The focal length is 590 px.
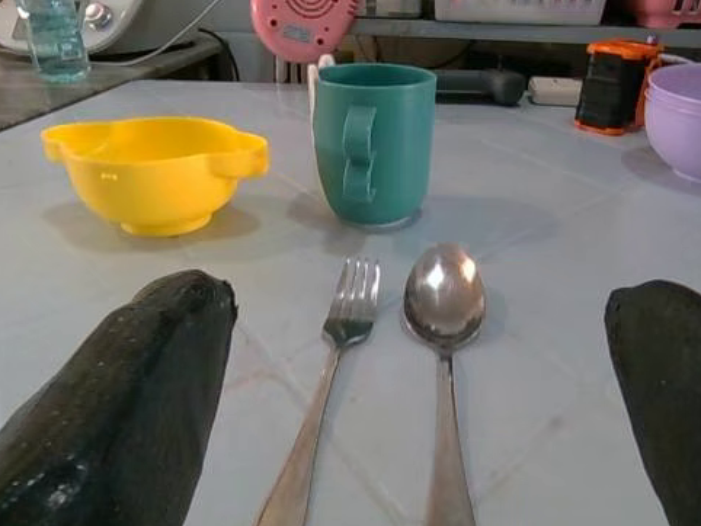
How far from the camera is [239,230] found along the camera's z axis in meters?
0.397

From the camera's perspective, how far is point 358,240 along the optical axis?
0.380 metres

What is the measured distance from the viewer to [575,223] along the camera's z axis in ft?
1.325

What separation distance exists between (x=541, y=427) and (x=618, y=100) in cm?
46.7

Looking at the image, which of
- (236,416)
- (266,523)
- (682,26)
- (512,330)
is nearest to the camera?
(266,523)

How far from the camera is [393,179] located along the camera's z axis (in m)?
0.365

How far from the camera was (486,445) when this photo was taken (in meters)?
0.219

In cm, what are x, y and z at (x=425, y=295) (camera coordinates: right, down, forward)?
(3.6, 1.6, 28.3)

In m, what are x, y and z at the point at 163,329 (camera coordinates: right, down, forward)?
(-0.024, 0.009, 0.077)

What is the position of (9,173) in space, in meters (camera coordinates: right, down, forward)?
(-0.278, -0.073, 0.500)

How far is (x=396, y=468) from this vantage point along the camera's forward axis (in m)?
0.210

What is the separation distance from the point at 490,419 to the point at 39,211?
13.74 inches

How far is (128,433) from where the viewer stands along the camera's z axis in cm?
6.5

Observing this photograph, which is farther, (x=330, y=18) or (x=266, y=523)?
(x=330, y=18)

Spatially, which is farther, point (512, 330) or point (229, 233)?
point (229, 233)

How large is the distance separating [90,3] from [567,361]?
950 millimetres

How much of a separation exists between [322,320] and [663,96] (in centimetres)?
34.9

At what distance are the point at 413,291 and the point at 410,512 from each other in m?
0.119

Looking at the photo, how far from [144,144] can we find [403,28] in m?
0.468

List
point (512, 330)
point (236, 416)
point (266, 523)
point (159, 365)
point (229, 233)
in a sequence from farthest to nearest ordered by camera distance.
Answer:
1. point (229, 233)
2. point (512, 330)
3. point (236, 416)
4. point (266, 523)
5. point (159, 365)

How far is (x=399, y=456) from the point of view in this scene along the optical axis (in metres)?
0.215

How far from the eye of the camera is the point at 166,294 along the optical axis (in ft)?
0.281
